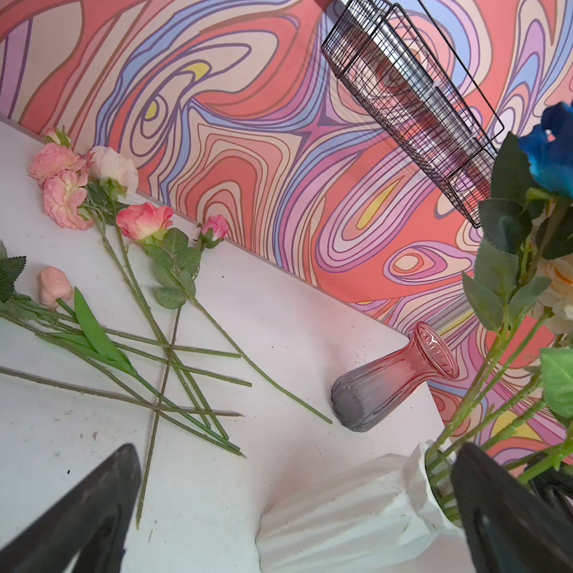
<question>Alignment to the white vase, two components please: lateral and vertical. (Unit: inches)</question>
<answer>right 2.6 / down 8.6</answer>
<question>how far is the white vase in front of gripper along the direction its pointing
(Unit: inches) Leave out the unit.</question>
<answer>4.1</answer>
